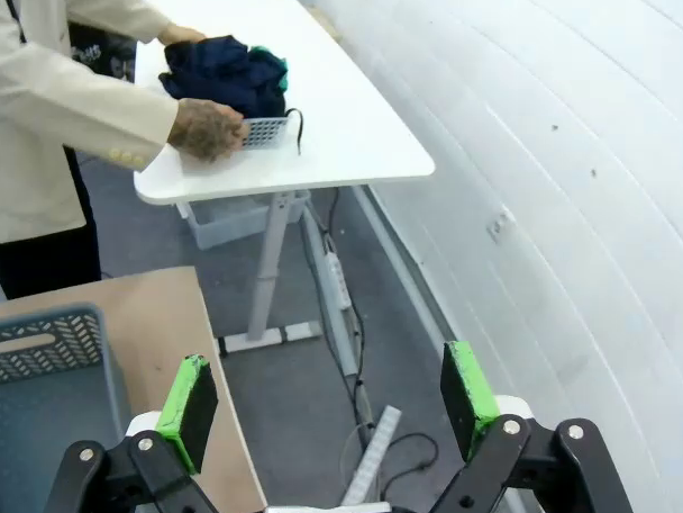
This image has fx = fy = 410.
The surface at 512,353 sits 1316mm from the camera.
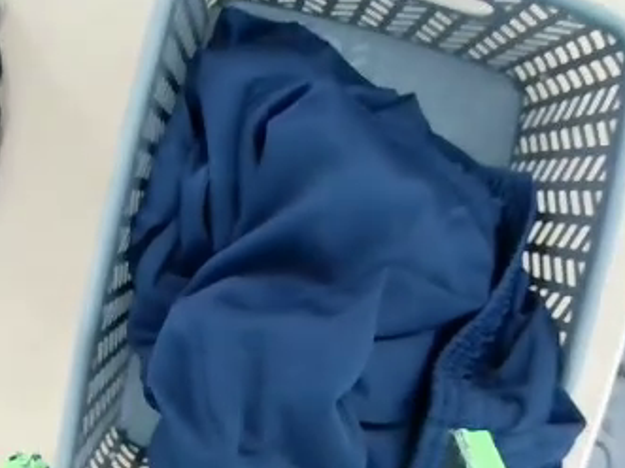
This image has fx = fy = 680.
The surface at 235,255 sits 287mm from the camera.
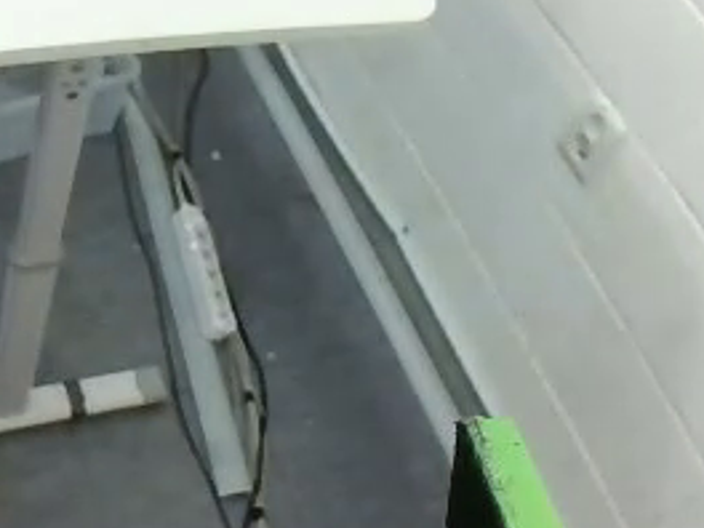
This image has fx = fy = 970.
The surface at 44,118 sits 886mm from the camera.
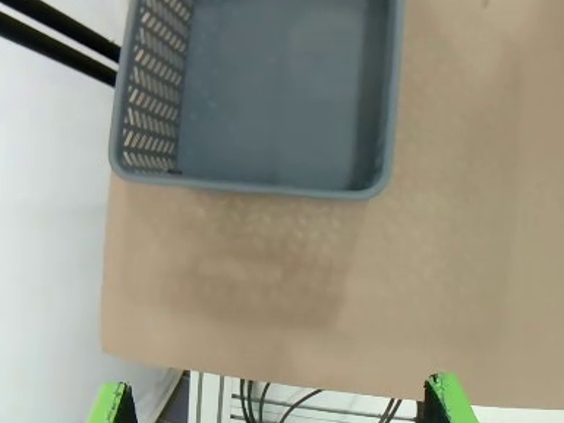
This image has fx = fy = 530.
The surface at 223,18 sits 527mm from the camera.
